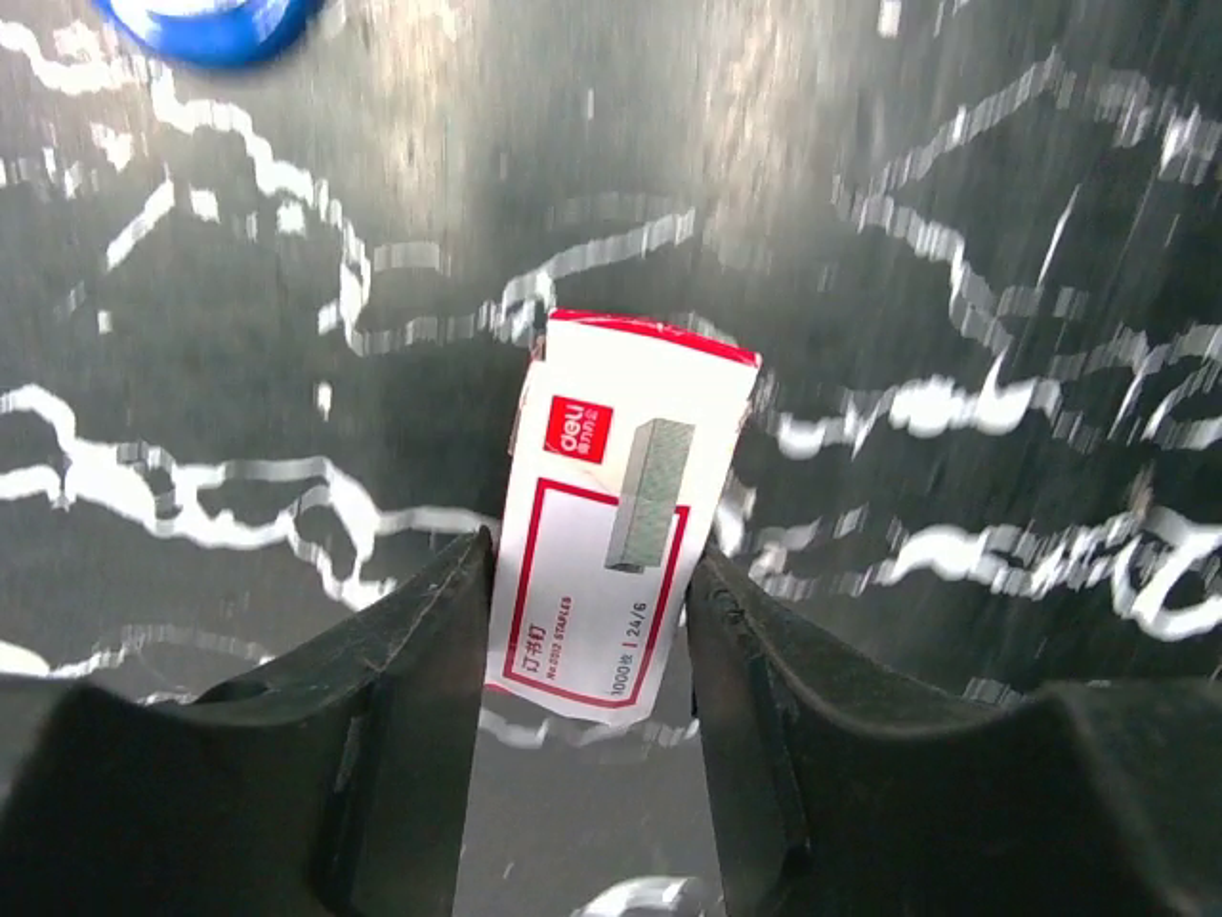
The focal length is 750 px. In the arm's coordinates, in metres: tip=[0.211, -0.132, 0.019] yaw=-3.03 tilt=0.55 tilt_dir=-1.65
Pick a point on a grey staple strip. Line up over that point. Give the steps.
Grey staple strip: at (655, 469)
Spot straight below the gripper: (588, 558)
Error right in the picture ≈ 0.010 m
Error up in the picture ≈ 0.025 m
Picture right, in the arm's axes = (cos(yaw), sin(yaw)) = (cos(-3.03), sin(-3.03)) = (-0.994, -0.111)
Picture up, in the arm's axes = (-sin(yaw), cos(yaw)) = (0.111, -0.994)
Move = error right × picture right + error up × picture up = 0.010 × (-0.994, -0.111) + 0.025 × (0.111, -0.994) = (-0.007, -0.026) m
Target = tip + move = (0.211, -0.132) + (-0.007, -0.026) = (0.204, -0.158) m
Distance to move = √((-0.007)² + (-0.026)²) = 0.027 m
Lined up already (within 0.02 m)? 0.027 ≥ 0.02, so no
